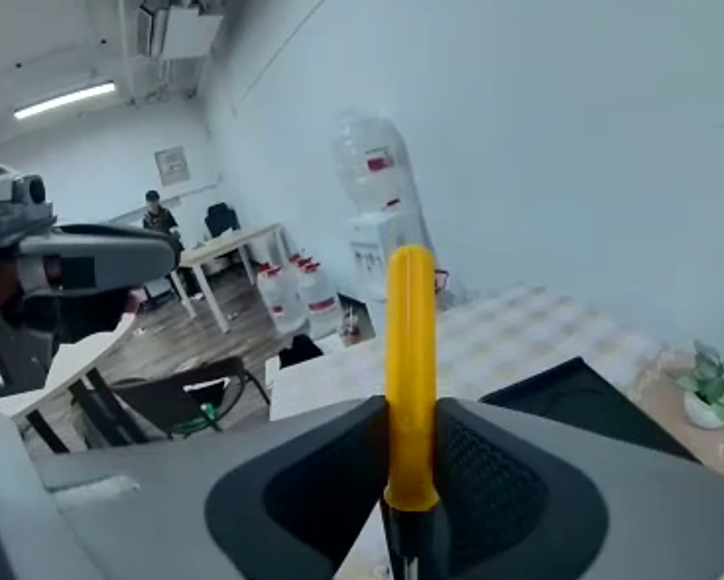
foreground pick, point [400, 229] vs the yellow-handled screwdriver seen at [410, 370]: the yellow-handled screwdriver seen at [410, 370]
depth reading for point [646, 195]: 0.59 meters
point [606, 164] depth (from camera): 0.64 meters
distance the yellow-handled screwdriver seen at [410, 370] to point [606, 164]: 0.97 meters
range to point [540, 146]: 0.79 meters
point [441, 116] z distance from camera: 1.04 meters
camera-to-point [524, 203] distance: 0.94 meters
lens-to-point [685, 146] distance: 0.44 meters
